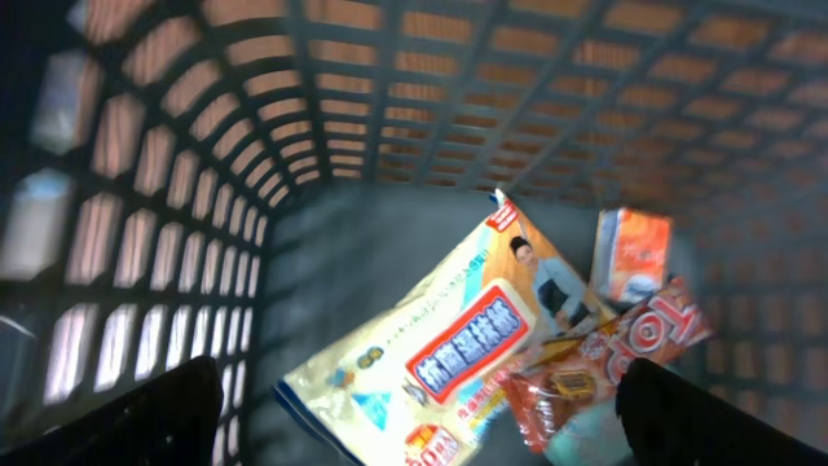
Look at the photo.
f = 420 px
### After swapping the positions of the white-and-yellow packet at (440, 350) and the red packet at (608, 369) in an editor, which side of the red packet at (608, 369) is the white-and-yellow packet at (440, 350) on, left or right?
Right.

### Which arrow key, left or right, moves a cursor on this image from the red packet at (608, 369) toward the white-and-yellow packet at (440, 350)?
Left.

